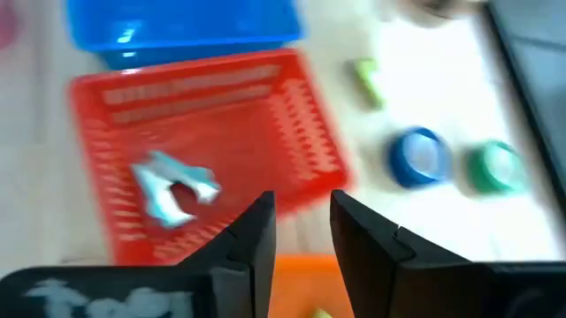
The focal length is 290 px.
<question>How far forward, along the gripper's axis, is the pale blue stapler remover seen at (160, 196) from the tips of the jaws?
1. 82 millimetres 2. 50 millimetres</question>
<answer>1. 82 millimetres</answer>
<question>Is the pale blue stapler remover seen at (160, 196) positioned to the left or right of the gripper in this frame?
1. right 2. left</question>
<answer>2. left</answer>
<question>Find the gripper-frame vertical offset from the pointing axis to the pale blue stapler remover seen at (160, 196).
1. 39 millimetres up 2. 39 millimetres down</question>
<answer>2. 39 millimetres down</answer>
